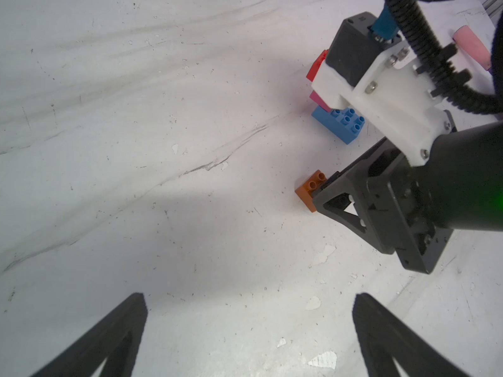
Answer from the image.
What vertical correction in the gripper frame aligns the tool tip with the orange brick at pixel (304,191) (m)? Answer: 0.025 m down
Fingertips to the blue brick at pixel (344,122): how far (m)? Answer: Approx. 0.246 m
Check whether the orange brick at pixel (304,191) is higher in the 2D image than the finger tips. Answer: Yes
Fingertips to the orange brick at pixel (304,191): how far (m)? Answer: Approx. 0.161 m
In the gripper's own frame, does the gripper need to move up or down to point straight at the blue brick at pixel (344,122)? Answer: Up
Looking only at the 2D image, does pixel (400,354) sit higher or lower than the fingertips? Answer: Lower
